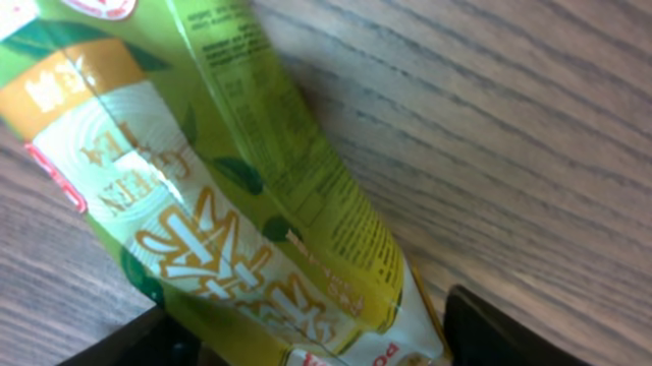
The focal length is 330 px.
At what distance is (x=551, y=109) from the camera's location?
115mm

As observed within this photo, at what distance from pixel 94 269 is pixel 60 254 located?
12 mm

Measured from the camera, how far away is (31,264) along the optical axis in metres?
0.12

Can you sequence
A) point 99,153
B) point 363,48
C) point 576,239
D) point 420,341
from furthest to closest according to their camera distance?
point 576,239 → point 363,48 → point 420,341 → point 99,153

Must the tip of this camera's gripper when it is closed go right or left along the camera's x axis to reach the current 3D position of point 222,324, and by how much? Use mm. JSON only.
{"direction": "left", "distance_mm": 21}

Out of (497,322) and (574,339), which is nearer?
(497,322)

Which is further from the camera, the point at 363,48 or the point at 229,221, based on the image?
the point at 363,48

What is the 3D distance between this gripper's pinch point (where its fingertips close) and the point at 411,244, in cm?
4.5

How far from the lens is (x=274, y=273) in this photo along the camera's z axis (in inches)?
2.64

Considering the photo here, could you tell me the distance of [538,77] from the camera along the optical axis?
11.3 cm

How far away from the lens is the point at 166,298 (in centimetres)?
6.7

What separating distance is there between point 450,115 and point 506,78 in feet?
0.07

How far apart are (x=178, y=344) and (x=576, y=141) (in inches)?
5.64

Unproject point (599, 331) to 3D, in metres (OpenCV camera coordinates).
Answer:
(0.116, 0.064, 0.138)

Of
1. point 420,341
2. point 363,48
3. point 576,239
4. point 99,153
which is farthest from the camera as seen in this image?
point 576,239

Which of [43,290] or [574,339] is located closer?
[43,290]

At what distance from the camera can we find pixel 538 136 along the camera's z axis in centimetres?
11.7

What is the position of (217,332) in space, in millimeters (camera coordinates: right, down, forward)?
(-23, 33, 72)

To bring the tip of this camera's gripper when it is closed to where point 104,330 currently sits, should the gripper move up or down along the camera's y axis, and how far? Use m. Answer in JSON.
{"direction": "down", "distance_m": 0.021}

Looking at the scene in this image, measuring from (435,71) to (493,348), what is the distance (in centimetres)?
8.3

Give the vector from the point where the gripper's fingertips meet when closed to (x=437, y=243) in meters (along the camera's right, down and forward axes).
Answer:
(0.043, -0.011, 0.029)

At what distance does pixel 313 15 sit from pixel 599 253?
141 millimetres

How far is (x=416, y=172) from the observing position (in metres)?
0.12

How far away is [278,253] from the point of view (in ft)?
0.22

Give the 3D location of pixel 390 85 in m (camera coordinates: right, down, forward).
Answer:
(0.023, -0.032, 0.110)

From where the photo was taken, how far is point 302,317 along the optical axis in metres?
0.07
